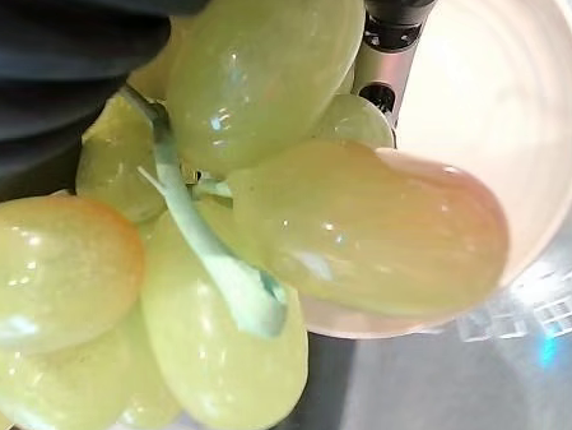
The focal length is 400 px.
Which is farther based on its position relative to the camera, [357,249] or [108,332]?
[108,332]

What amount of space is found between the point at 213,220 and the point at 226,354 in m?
0.026

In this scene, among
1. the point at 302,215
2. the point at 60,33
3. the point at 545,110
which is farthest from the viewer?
the point at 545,110

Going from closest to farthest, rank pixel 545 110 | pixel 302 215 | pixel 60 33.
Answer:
pixel 60 33 → pixel 302 215 → pixel 545 110

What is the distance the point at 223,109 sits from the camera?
72mm

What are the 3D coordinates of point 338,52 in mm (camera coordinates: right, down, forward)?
(9, -29, 75)

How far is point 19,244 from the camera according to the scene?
66 mm

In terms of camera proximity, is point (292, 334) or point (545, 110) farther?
point (545, 110)

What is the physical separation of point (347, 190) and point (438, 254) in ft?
0.058

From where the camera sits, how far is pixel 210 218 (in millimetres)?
76

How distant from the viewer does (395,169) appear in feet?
0.235

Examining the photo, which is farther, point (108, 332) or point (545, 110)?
point (545, 110)

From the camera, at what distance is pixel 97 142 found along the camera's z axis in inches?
3.20

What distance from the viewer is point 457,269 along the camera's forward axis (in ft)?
0.224

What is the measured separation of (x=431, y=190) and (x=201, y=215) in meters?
0.041

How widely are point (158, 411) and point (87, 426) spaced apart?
0.063 feet

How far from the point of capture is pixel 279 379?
0.285ft

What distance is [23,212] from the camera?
6.9 centimetres

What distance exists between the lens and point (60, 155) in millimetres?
71

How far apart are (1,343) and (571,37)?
22.0 centimetres

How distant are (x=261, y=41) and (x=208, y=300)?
0.047 m

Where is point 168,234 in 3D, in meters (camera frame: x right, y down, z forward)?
(-0.024, 0.004, 0.080)

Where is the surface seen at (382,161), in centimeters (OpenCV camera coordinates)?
(1.7, -0.9, 7.3)
